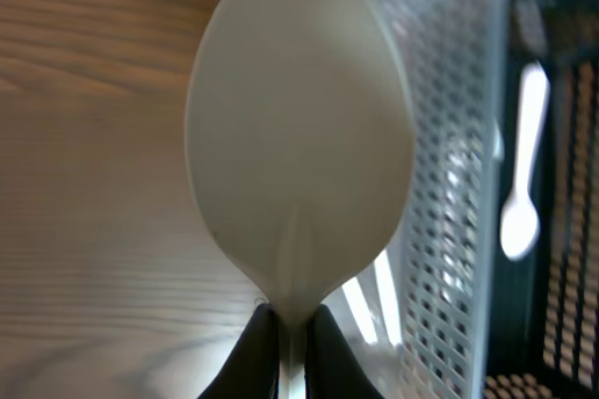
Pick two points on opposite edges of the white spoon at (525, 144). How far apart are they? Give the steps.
Physical span ≈ 16.6 cm
Endpoints: (517, 260), (531, 64)
Span in pixels = √((531 - 517)² + (260 - 64)²) = 196 px
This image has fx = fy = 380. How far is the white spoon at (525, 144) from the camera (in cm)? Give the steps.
Distance from the camera = focal length · physical span / span in pixels = 380 · 16.6 / 196 = 32.2 cm
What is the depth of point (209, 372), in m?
0.29
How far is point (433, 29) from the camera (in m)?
0.27
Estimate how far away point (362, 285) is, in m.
0.31
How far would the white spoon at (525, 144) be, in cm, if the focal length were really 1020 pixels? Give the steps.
Distance from the camera = focal length · physical span / span in pixels = 1020 · 16.6 / 196 = 86.4 cm
